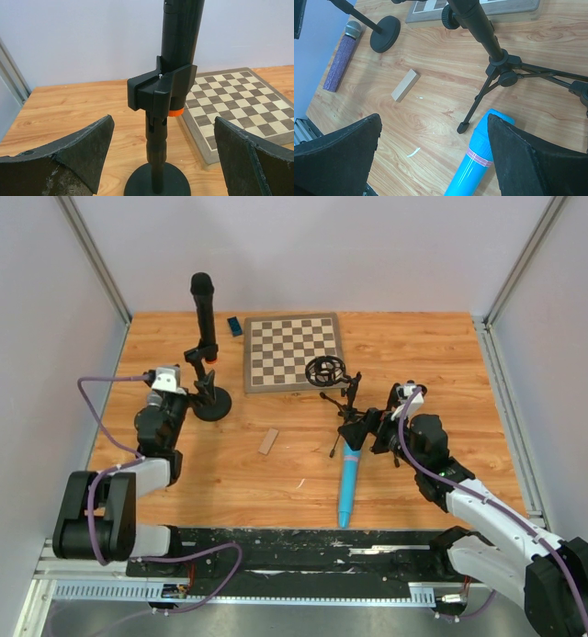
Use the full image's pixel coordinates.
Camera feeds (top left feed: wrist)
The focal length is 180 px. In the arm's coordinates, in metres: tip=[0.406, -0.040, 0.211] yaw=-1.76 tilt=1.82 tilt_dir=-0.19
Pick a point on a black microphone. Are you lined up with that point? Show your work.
Black microphone: at (180, 36)
Spot straight below the gripper: (163, 120)
Offset right in the image: about 0.015 m
Offset up in the image: about 0.055 m
Image right, in the arm's axes = (cos(yaw), sin(yaw)) = (cos(-1.76), sin(-1.76)) = (-0.188, -0.982)
Image up, in the arm's axes = (-sin(yaw), cos(yaw)) = (0.982, -0.188)
Move = offset right * image right + offset up * image up = 0.015 * (-0.188, -0.982) + 0.055 * (0.982, -0.188) = (0.051, -0.025) m
New position = tip + move = (0.406, -0.040) + (0.051, -0.025) = (0.457, -0.065) m
Length of the move = sqrt(0.051^2 + (-0.025)^2) = 0.057 m
Lined up (within 0.02 m)? 0.057 >= 0.02, so no
